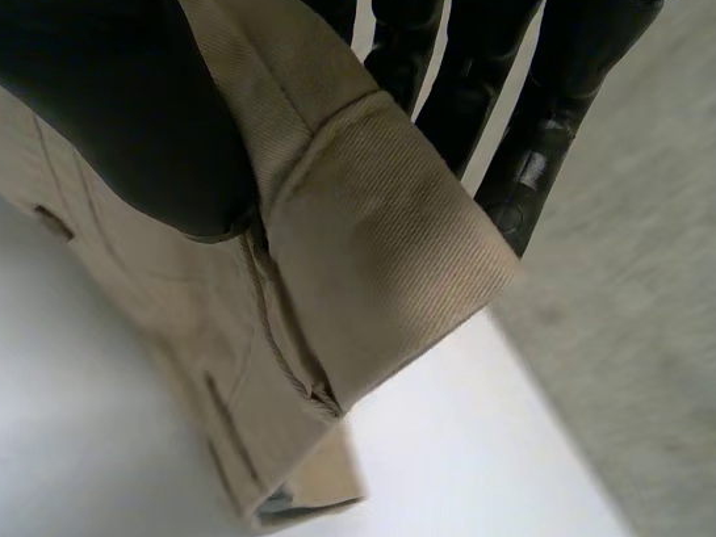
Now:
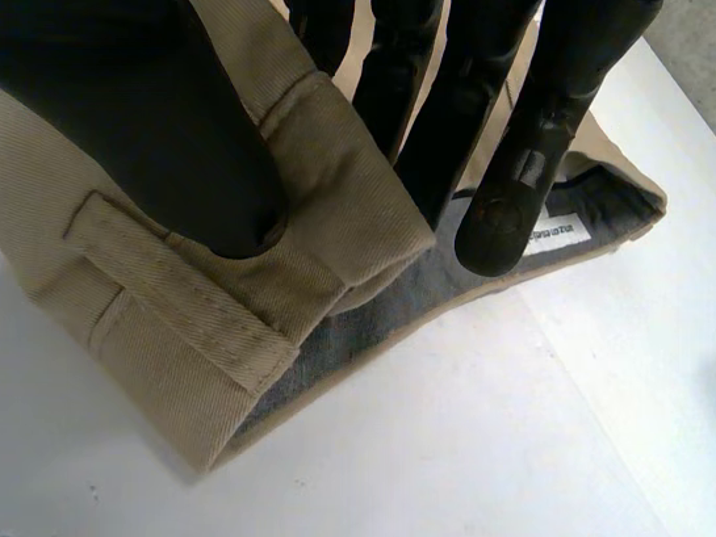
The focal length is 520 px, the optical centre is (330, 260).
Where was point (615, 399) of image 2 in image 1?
out of view
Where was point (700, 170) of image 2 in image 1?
[492, 417]
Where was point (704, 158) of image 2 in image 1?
[501, 402]
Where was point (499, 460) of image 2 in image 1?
out of view
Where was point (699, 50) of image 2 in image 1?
[508, 299]
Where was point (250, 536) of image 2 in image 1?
out of view
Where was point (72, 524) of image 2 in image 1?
out of view
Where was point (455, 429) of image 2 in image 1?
out of view
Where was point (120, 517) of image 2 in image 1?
out of view
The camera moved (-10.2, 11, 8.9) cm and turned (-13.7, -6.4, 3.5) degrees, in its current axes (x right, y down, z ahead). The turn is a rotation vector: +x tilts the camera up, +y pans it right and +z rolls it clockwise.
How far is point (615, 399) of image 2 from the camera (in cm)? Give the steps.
Same point in image 1: out of view, so can't triangulate
Depth by eye ≈ 23.8 cm
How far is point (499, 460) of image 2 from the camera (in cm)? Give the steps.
Same point in image 1: out of view, so can't triangulate
Depth by eye ≈ 18.3 cm
